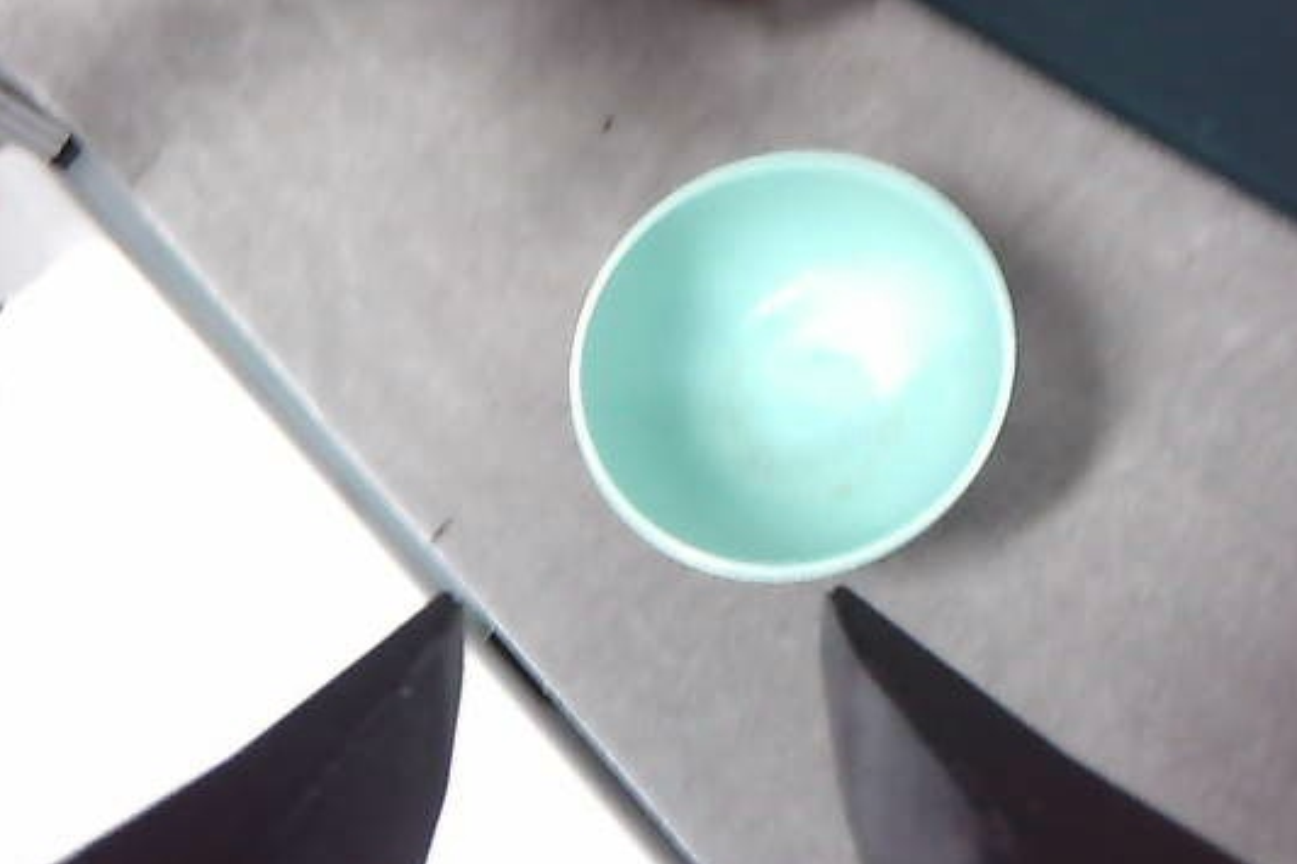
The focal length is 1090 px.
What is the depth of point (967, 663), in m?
0.307
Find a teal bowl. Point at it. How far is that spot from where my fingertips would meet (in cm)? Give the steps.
Where the fingertips would meet: at (646, 627), depth ≈ 12.3 cm
Teal bowl: at (794, 356), depth ≈ 35.0 cm
Ahead = object depth - fingertip depth = 35.0 - 12.3 = 22.7 cm
Right of the fingertips ≈ 4.9 cm
Down from the fingertips ≈ -3.2 cm
Distance = √(ahead² + right² + down²) = √(22.7² + 4.9² + (-3.2)²) = 23.4 cm
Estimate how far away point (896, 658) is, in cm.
10.2
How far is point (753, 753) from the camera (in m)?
0.318
